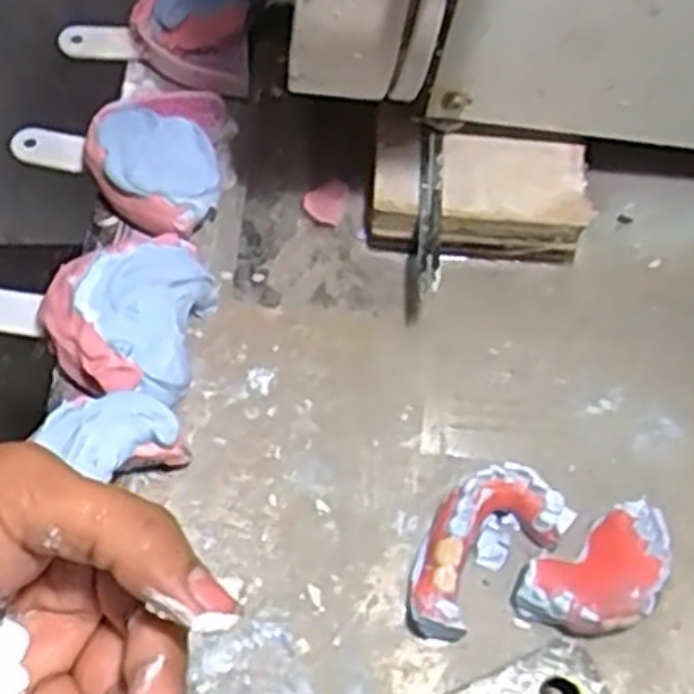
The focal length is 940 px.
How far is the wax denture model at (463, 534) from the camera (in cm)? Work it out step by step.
Edge pixels: (406, 623), (547, 483)
Physical size ≈ 7.0 cm
Size in the image = √((547 − 406)² + (623 − 483)²) = 199 px
Depth = focal length × physical size ÷ size in the image = 940 × 7.0 ÷ 199 = 33.1 cm
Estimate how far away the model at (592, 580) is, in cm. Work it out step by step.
Edge pixels: (517, 614), (665, 521)
Physical size ≈ 6.1 cm
Size in the image = √((665 − 517)² + (614 − 521)²) = 175 px
Depth = focal length × physical size ÷ size in the image = 940 × 6.1 ÷ 175 = 32.8 cm
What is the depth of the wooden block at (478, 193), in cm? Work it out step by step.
Edge pixels: (370, 187), (595, 211)
Physical size ≈ 9.6 cm
Size in the image = √((595 − 370)² + (211 − 187)²) = 226 px
Depth = focal length × physical size ÷ size in the image = 940 × 9.6 ÷ 226 = 39.9 cm
